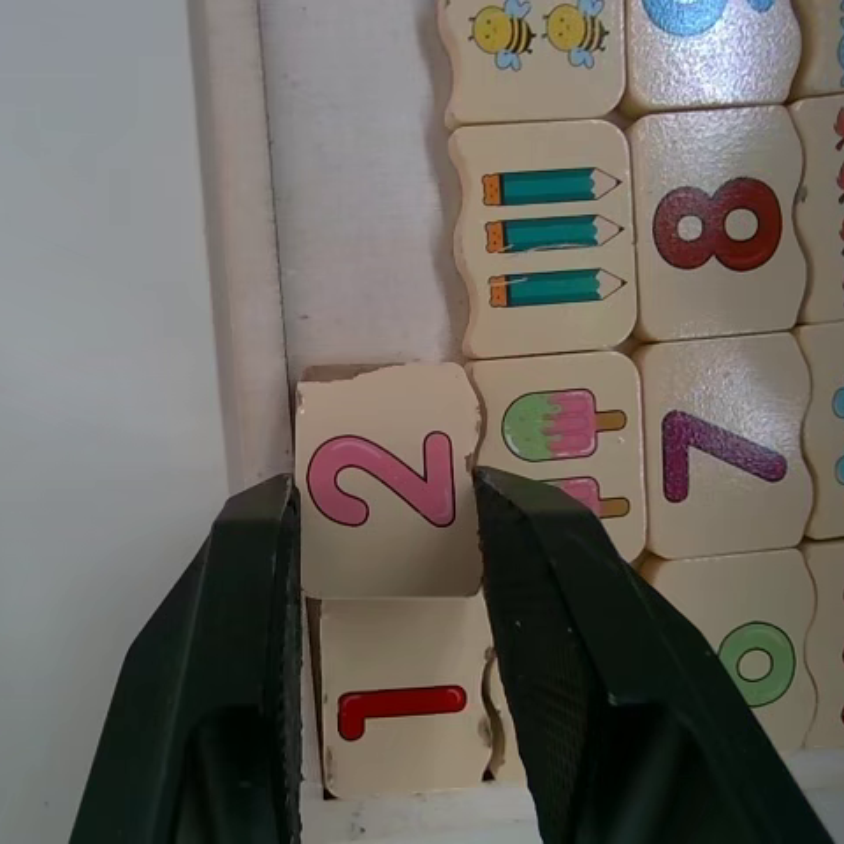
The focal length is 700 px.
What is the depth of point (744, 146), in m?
0.108
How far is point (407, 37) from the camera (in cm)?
10.6
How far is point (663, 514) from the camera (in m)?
0.114
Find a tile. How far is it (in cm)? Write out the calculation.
Location: (721, 264)
Endpoints: (714, 111), (724, 334)
Size in pixels = sqrt((724 - 714)^2 + (334 - 111)^2) = 223 px
True size: about 3.5 cm
Depth = focal length * true size / size in pixels = 700 * 3.5 / 223 = 11.0 cm
